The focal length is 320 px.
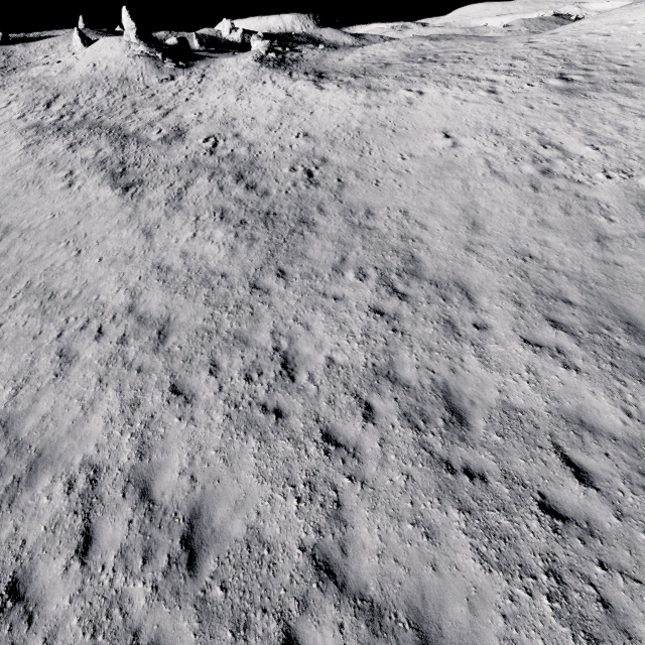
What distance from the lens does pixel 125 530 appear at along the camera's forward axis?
19.4 feet

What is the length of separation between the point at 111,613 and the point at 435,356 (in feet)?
26.0

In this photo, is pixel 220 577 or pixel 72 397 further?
pixel 72 397

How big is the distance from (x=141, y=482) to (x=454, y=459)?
20.7 ft

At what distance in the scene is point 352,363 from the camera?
8.34m

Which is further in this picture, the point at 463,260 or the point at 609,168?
the point at 609,168

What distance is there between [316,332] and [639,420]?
742 centimetres

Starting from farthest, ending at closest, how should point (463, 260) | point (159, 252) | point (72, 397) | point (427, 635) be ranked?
point (159, 252), point (463, 260), point (72, 397), point (427, 635)

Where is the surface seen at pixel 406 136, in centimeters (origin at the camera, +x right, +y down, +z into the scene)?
(476, -1052, 1825)

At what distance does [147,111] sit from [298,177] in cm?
1901

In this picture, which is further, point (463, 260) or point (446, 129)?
point (446, 129)

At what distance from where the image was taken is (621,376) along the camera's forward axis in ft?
24.6

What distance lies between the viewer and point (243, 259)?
1173cm

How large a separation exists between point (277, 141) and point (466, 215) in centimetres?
1228

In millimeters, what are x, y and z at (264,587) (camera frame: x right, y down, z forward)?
(-931, 4249, 5180)

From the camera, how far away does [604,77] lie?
20.4 meters

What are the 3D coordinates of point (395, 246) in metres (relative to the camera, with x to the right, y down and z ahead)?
(2.66, -2.77, 11.73)

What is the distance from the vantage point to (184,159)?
18281 mm

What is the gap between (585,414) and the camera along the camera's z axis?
6.93 metres

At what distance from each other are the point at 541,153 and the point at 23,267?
2332cm

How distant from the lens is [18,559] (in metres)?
5.70

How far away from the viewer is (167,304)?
10406 millimetres

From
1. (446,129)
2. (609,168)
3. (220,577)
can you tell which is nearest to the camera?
(220,577)
